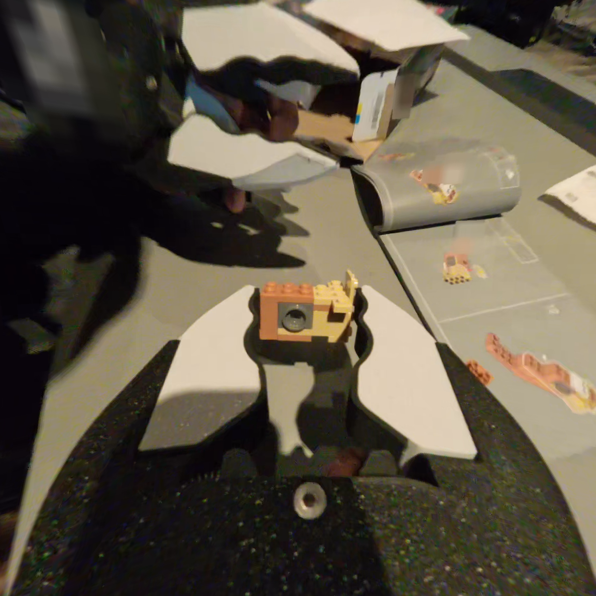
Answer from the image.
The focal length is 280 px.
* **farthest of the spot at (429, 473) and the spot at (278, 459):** The spot at (278, 459).
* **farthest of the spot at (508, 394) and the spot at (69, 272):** The spot at (69, 272).
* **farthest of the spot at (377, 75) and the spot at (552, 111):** The spot at (552, 111).
